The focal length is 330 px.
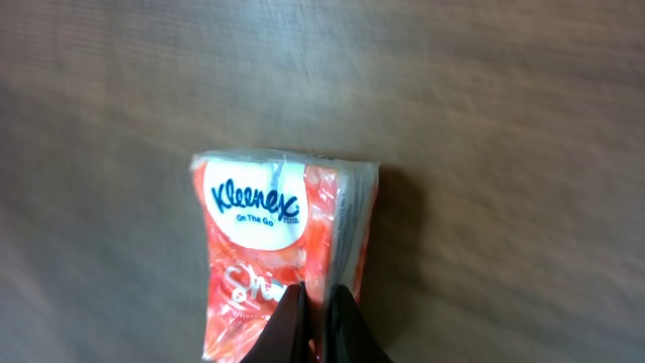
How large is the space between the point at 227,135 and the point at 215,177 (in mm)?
31

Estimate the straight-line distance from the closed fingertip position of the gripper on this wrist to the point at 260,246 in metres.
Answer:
0.023

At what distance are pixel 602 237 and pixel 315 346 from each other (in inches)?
2.98

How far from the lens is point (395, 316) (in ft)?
0.353

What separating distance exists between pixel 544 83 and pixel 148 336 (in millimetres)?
206

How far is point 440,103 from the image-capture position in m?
0.089

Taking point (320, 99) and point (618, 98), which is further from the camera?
point (320, 99)

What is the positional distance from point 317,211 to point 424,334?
5.8 cm

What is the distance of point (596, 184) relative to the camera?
0.077m

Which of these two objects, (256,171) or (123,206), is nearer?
(256,171)

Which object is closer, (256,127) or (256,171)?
(256,171)

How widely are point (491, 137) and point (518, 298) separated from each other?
0.046 meters

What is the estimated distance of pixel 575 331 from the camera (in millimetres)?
85

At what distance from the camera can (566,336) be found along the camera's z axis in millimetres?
87

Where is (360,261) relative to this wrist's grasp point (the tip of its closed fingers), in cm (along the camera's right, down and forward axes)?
(1.2, -1.1, 0.1)

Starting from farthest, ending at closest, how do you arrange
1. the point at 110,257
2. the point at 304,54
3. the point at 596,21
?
the point at 110,257
the point at 304,54
the point at 596,21

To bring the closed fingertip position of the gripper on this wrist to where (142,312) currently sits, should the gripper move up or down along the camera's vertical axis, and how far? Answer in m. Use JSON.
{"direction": "down", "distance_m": 0.035}

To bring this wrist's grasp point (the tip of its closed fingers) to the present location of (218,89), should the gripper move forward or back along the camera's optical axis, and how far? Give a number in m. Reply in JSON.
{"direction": "forward", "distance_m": 0.026}

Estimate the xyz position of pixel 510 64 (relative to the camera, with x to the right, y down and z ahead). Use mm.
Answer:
(47, -29, 80)

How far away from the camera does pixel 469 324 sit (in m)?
0.098

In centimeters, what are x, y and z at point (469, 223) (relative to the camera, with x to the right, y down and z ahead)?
(4.2, 1.2, 9.2)

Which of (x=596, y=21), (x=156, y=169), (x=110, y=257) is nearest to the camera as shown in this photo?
(x=596, y=21)

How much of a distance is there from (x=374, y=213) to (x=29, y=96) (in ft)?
0.658

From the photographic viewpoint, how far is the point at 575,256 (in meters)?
0.082

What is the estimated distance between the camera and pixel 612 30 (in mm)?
71

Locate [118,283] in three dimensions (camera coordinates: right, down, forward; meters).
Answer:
(-0.110, 0.056, 0.177)

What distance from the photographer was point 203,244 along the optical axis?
0.462ft
